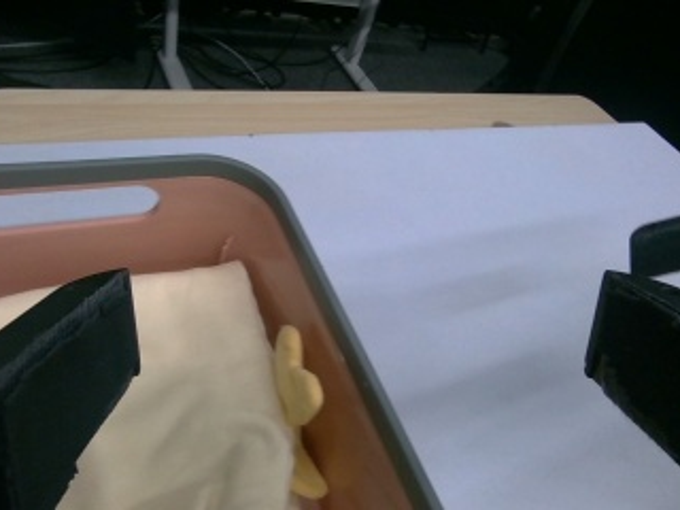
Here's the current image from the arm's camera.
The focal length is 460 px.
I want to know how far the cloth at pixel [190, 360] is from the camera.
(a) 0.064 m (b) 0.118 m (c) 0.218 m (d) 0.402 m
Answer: c
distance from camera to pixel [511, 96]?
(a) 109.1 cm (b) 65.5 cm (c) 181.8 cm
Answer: b
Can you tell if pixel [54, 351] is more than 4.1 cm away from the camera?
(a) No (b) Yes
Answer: b
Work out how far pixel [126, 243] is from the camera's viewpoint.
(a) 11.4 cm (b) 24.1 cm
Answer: b
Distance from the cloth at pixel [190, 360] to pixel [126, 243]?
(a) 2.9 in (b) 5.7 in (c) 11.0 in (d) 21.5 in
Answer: a
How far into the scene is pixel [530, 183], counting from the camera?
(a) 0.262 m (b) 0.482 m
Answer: b
